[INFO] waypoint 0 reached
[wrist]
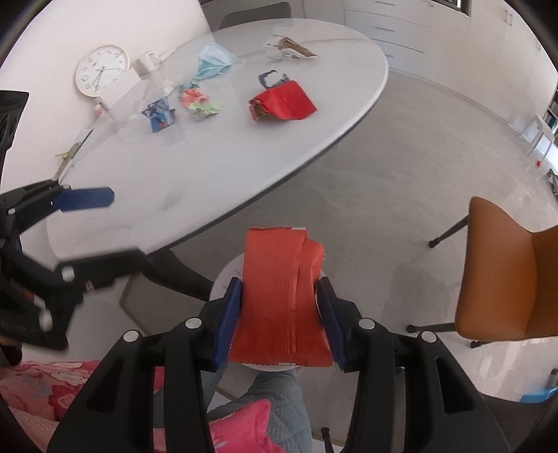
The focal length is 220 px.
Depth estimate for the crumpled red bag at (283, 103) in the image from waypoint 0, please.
Close to 25 centimeters.
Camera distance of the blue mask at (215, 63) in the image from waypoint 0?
It's about 37 centimeters away.
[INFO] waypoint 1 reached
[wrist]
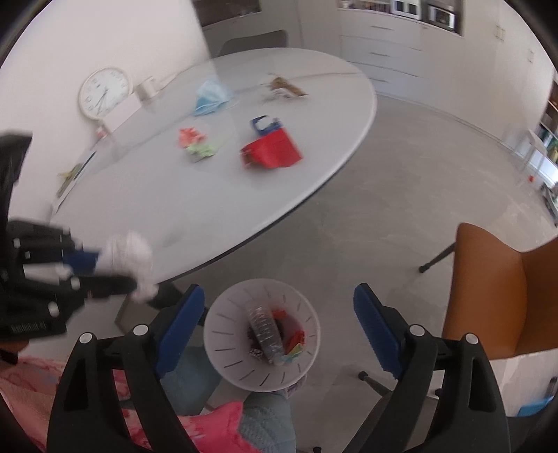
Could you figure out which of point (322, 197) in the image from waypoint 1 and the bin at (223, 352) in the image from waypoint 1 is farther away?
Point (322, 197) in the image from waypoint 1 sits farther back.
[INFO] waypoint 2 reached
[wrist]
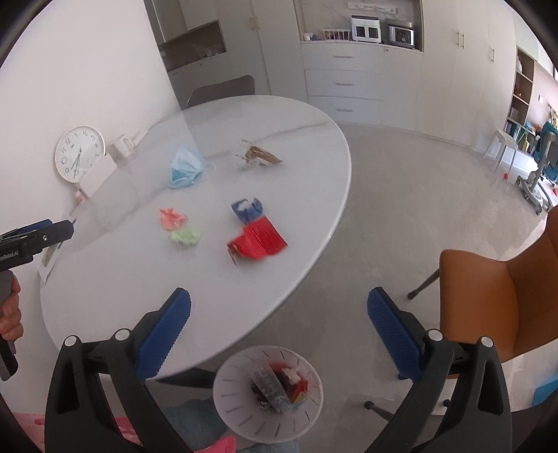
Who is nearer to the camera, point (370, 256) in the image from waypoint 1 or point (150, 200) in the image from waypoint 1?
Point (150, 200) in the image from waypoint 1, by the look of it.
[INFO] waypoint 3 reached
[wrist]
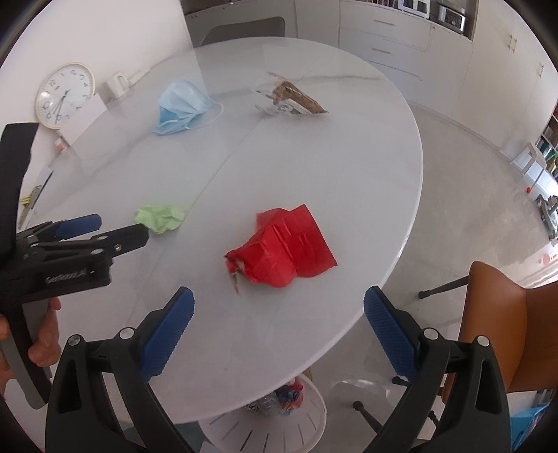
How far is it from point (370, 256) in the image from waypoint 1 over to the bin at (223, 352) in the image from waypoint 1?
approx 80 centimeters
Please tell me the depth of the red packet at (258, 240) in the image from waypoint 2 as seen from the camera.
Maybe 32 centimeters.
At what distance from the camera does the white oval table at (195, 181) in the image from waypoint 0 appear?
Around 25 centimeters.
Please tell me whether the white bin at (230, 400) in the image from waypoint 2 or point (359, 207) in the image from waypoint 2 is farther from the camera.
Point (359, 207) in the image from waypoint 2 is farther.
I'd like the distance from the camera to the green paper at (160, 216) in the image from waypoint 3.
It's 21 centimeters away.
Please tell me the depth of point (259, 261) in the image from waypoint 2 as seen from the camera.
Roughly 33 centimeters.
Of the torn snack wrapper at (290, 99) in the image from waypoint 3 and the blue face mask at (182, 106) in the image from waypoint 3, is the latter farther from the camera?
yes
